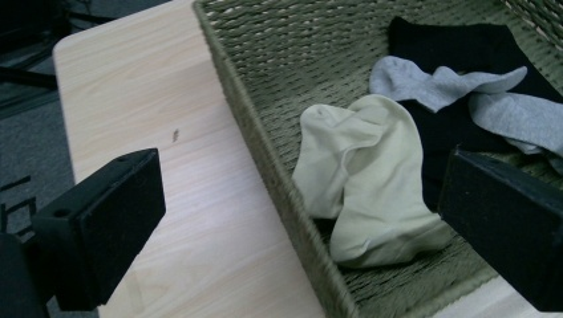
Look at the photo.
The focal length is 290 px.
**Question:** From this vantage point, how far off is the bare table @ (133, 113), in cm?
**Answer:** 33.0 centimeters.

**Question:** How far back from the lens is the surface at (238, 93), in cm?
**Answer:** 19.7 centimeters.

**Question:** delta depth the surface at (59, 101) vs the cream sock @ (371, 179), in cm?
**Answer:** 86.3 centimeters.

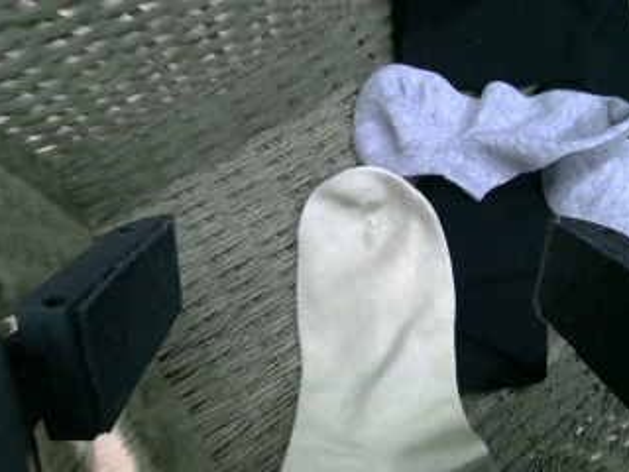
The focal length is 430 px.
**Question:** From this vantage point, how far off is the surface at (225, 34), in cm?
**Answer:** 21.0 centimeters.

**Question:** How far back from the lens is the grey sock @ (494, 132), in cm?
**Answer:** 20.5 centimeters.

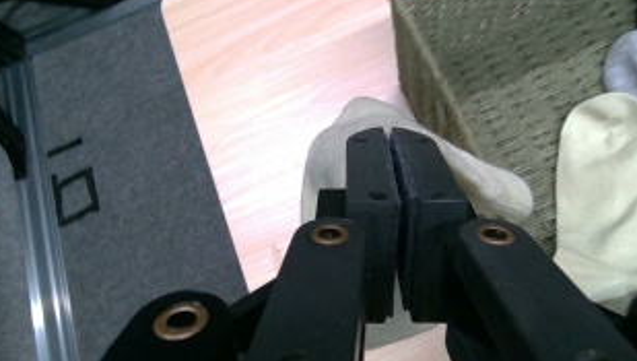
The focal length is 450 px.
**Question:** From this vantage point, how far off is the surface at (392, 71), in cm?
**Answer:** 38.4 centimeters.

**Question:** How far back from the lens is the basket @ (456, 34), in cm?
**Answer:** 33.3 centimeters.

